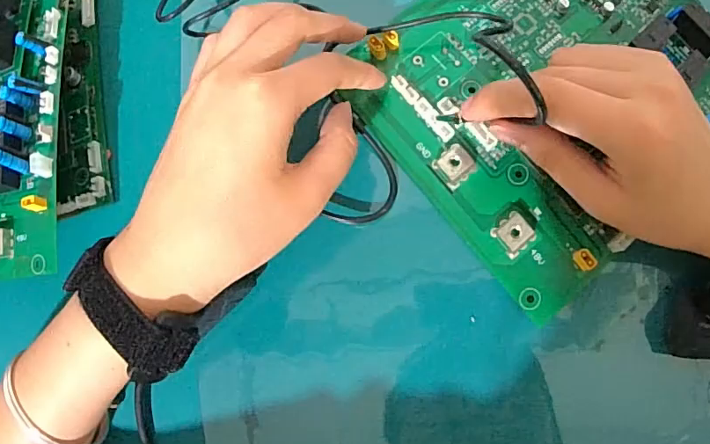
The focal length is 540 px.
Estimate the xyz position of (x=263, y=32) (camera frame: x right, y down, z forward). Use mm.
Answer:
(-39, -80, 218)

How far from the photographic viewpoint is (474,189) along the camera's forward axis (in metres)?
0.265

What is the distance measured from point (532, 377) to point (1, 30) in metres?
0.373

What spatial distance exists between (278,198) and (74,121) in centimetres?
17.2

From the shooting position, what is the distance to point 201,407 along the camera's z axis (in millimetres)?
270

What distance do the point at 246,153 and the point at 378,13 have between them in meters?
0.140

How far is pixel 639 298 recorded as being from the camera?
9.48 inches

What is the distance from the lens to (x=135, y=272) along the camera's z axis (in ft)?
0.650

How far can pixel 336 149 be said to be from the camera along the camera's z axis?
0.228 metres

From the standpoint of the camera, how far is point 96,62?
12.21 inches

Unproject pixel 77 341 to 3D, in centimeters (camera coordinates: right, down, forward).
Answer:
(-11.5, 5.3, 20.1)

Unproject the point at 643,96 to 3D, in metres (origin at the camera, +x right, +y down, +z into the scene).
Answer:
(0.106, -0.043, 0.174)

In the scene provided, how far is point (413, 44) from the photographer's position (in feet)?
0.917

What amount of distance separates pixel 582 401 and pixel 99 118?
12.49 inches

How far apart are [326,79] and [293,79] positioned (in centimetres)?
1.9

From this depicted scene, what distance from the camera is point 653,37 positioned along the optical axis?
0.763ft

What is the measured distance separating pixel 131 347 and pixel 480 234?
168 mm

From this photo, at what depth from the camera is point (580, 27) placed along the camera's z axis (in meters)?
0.269
